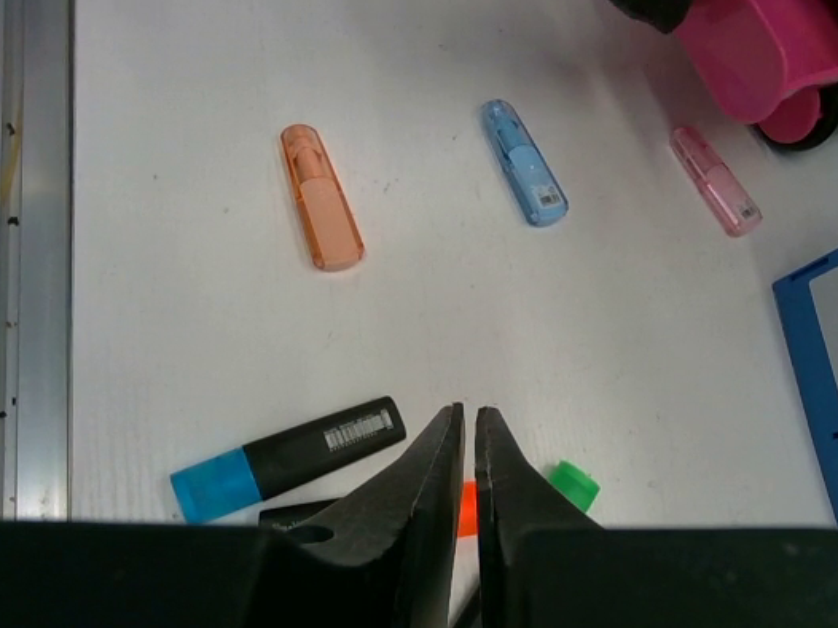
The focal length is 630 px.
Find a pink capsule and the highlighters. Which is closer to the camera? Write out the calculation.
Pink capsule: pixel (716, 179), depth ≈ 41.8 cm
Highlighters: pixel (289, 453), depth ≈ 28.5 cm
Compare the depths: 28.5 < 41.8
Answer: highlighters
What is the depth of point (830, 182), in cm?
46.6
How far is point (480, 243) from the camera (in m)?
0.363
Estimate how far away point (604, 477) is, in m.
0.344
